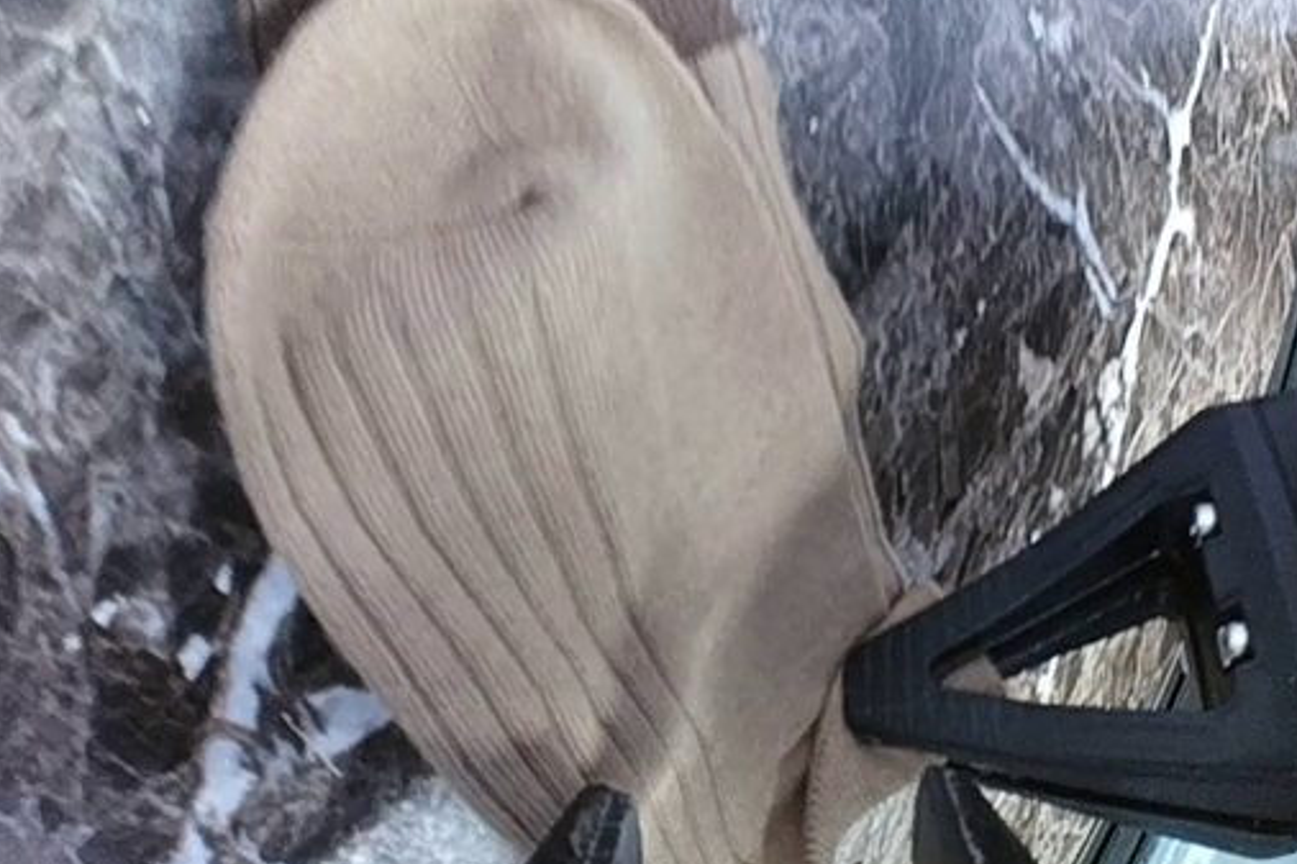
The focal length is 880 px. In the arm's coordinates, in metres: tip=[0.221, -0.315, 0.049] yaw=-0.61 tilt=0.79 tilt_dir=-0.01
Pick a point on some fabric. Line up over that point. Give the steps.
Fabric: at (536, 342)
Going straight down, the gripper lands at: (635, 728)
Error right in the image: about -0.015 m
Error up in the image: about 0.053 m
Image right, in the arm's axes = (cos(yaw), sin(yaw)) = (cos(-0.61), sin(-0.61)) = (0.820, -0.573)
Image up, in the arm's axes = (-sin(yaw), cos(yaw)) = (0.573, 0.820)
Move = error right * image right + error up * image up = -0.015 * (0.820, -0.573) + 0.053 * (0.573, 0.820) = (0.018, 0.052) m
Goal = tip + move = (0.221, -0.315) + (0.018, 0.052) = (0.239, -0.263) m
Distance to move = sqrt(0.018^2 + 0.052^2) = 0.055 m
Lined up to begin with (within 0.02 m)? 0.055 >= 0.02, so no
